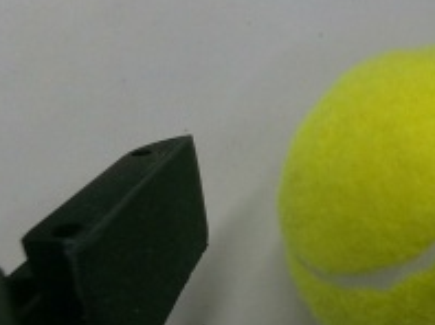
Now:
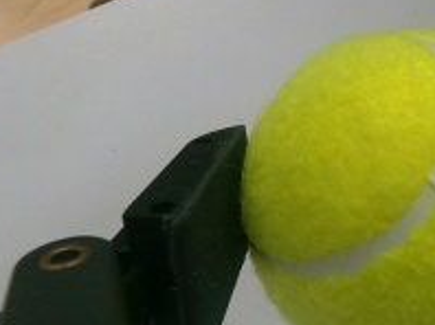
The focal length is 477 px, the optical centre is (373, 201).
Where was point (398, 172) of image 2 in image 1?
moved
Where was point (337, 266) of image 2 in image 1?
moved
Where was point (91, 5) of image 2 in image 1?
out of view
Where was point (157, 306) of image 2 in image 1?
on the gripper
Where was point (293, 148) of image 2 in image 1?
moved
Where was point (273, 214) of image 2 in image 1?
moved
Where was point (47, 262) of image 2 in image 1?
on the gripper
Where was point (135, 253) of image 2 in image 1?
on the gripper
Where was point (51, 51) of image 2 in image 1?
out of view
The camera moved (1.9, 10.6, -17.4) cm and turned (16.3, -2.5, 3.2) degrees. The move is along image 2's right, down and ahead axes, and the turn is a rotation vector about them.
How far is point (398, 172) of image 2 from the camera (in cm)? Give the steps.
In image 1: it moved, so can't triangulate
Depth ≈ 7.9 cm
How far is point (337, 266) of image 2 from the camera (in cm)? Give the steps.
In image 1: it moved, so can't triangulate
Depth ≈ 8.4 cm
